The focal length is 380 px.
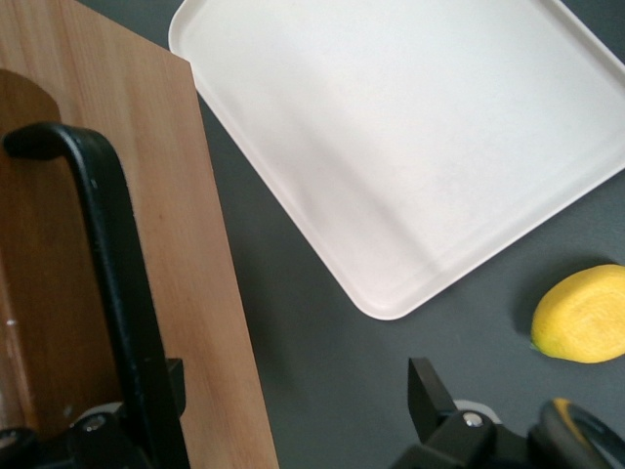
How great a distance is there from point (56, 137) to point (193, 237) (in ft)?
0.303

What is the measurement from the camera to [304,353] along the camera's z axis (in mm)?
391

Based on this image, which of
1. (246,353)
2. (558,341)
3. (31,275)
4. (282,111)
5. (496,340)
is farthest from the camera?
(282,111)

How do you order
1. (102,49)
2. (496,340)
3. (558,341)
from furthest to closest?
1. (496,340)
2. (558,341)
3. (102,49)

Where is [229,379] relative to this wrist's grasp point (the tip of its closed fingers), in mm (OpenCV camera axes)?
(-35, 21, 37)

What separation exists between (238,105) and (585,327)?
355mm

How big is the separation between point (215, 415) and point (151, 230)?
92mm

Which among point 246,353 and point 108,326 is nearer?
point 108,326

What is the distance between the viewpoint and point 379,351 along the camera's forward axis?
1.184 feet

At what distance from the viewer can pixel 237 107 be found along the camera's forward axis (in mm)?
385

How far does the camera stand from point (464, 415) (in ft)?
0.313

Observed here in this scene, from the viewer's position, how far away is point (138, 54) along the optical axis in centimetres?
18.5

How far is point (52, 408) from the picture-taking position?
11.3 cm

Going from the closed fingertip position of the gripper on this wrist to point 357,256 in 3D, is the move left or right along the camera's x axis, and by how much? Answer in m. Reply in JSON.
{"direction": "right", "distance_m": 0.048}

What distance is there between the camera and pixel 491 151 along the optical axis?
1.004 ft

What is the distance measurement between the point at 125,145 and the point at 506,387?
13.42 inches

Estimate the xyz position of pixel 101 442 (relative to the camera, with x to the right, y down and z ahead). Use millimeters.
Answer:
(-52, 50, 90)

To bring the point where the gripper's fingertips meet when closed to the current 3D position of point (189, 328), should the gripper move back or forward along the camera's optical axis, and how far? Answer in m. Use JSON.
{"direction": "forward", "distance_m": 0.020}

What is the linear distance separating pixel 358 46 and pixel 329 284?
223 millimetres

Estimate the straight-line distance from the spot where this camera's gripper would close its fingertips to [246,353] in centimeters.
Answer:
6.5

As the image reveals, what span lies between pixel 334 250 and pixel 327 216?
0.110 ft

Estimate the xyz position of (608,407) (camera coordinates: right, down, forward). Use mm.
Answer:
(233, 138, 298)

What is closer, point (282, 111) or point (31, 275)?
point (31, 275)

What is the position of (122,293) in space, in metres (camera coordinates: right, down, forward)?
(-0.053, 0.016, 0.102)

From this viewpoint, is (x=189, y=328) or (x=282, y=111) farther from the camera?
(x=282, y=111)

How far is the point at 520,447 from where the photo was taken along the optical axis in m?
0.091

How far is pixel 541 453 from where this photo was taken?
84 millimetres
